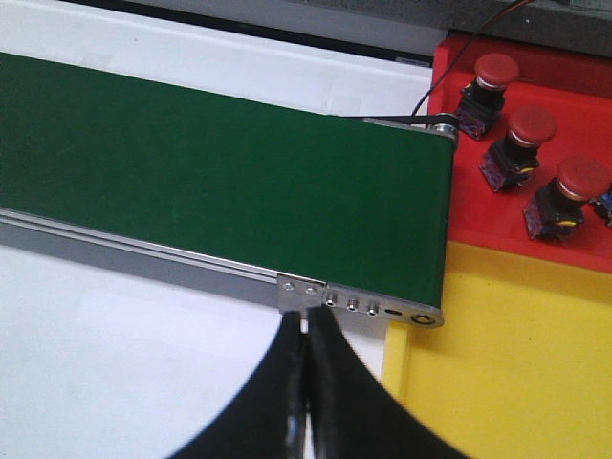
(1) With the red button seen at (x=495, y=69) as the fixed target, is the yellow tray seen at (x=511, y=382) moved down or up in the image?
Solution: up
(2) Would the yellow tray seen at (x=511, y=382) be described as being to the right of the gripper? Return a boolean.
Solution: true
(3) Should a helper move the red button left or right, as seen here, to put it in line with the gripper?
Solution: left
